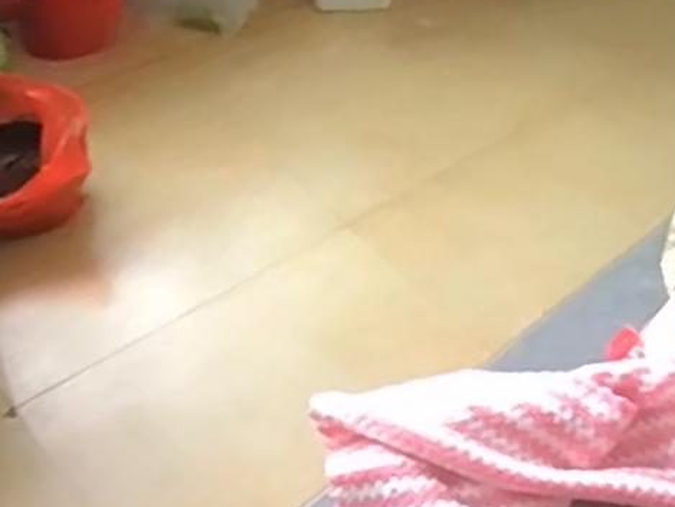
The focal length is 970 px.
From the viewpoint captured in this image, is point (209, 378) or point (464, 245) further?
point (464, 245)

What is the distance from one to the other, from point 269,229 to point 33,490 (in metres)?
0.535

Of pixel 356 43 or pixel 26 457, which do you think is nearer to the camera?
pixel 26 457

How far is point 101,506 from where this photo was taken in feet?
4.077

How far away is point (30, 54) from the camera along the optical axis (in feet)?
5.834

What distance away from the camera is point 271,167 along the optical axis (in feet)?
5.489

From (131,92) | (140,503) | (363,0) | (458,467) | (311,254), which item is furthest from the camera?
(363,0)

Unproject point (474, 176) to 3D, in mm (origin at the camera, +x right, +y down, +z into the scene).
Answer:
(242, -136, 1703)

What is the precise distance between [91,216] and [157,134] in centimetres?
20.3

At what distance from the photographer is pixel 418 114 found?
1.793m

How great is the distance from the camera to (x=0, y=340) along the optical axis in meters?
1.388

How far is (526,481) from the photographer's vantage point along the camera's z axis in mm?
590

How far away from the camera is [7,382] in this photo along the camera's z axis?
1346 millimetres

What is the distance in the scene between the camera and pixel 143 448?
127.9 centimetres

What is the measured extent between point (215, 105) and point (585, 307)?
1.145 meters

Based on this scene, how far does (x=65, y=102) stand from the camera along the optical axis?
1.410 m

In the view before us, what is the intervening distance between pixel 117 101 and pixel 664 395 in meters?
1.326

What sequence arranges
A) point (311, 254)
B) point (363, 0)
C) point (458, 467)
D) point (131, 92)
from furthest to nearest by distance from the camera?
point (363, 0)
point (131, 92)
point (311, 254)
point (458, 467)

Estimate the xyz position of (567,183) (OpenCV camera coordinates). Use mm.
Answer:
(408, -124, 1698)

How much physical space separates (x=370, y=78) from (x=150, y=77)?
406 millimetres

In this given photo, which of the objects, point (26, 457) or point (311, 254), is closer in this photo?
point (26, 457)

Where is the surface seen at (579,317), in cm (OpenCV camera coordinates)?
(17.9, 4.7, 71.4)

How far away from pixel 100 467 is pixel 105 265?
0.373m
